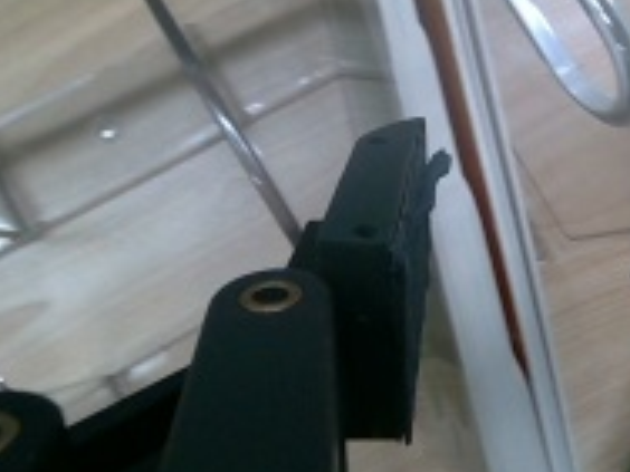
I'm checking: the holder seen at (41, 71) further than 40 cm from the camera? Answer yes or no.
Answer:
No
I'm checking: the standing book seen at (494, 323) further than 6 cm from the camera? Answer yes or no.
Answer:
Yes
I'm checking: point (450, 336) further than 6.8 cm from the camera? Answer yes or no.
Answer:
Yes
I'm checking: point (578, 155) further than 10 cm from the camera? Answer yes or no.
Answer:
Yes
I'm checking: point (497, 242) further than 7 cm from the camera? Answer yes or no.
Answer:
Yes
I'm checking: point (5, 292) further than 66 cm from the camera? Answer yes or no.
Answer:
No
